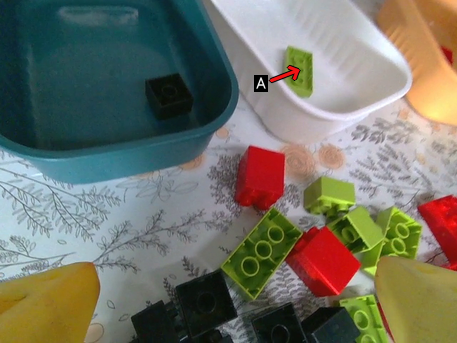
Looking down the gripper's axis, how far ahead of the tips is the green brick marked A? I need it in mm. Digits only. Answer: 263
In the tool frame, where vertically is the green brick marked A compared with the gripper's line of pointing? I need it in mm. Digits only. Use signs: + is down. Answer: -38
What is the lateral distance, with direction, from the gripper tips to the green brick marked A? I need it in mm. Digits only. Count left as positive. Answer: -72
